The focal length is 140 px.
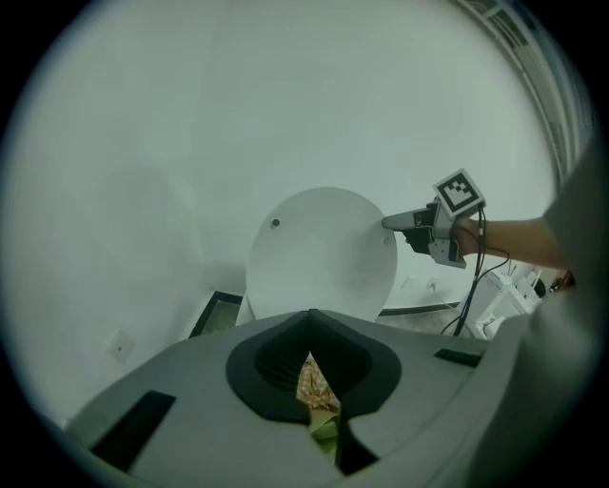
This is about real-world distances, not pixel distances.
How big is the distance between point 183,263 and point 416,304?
4.811ft

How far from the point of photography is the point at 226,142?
0.444 metres

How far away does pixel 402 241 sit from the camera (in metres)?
0.626

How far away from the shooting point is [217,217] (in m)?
0.589

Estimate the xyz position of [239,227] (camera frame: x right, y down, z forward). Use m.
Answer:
(-0.292, -0.073, 0.610)

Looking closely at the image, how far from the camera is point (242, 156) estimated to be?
0.474 metres

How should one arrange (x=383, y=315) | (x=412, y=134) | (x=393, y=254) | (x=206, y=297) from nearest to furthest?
(x=393, y=254) → (x=412, y=134) → (x=206, y=297) → (x=383, y=315)

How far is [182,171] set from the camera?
42.7 centimetres

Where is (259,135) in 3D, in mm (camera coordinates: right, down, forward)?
(-165, -395, 440)

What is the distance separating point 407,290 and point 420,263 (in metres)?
0.212

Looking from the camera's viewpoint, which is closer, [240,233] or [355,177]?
[355,177]

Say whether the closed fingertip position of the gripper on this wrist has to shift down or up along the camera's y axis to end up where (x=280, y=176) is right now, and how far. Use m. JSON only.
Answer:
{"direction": "up", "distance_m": 0.308}

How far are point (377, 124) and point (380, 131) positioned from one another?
0.027m

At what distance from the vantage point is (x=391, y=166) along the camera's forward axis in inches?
18.76

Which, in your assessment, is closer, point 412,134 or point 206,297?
point 412,134

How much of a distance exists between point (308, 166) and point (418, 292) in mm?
1024

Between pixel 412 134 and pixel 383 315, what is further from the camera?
pixel 383 315

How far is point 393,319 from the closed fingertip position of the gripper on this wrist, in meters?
1.107

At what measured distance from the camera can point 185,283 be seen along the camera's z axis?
54.5 cm

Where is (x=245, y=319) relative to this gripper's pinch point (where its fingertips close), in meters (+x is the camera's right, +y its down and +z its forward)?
(-0.158, 0.143, 0.219)

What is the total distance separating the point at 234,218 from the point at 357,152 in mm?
570

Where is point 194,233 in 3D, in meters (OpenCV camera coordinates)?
(-0.529, -0.046, 0.592)

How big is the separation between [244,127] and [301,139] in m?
0.220

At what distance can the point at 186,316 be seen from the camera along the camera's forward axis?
0.548 meters

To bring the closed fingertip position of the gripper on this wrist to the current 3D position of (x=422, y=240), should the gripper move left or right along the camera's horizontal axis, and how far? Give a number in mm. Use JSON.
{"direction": "right", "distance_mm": 229}

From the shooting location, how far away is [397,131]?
40.8 centimetres

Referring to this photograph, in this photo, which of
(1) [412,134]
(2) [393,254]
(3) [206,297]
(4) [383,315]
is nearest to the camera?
(2) [393,254]
